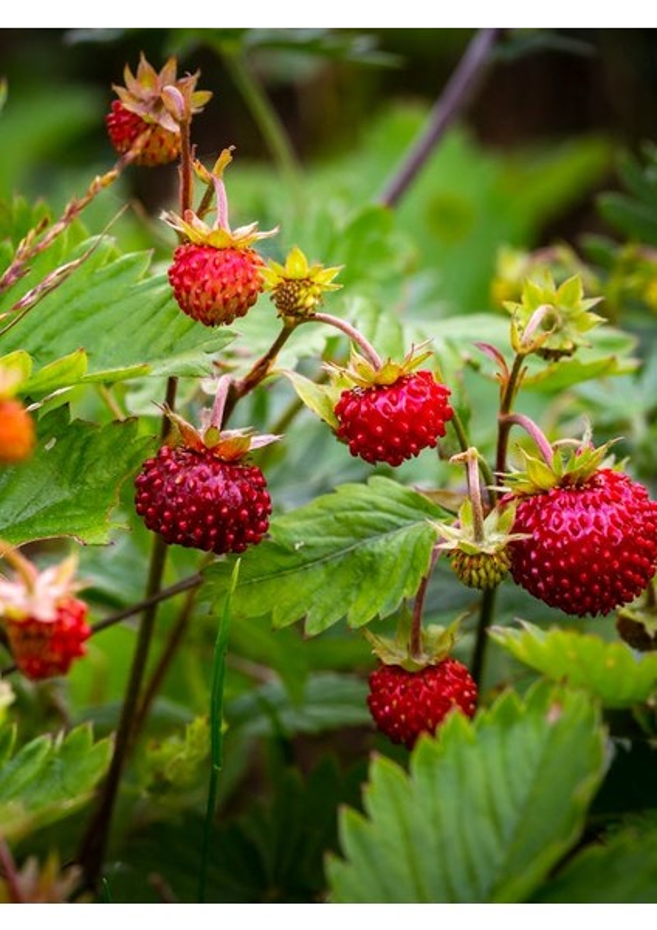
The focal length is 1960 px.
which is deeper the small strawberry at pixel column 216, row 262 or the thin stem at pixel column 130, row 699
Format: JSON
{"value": "thin stem"}
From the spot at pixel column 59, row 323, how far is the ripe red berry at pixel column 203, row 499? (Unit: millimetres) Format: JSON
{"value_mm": 39}
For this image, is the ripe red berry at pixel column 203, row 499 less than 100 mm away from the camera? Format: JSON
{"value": false}
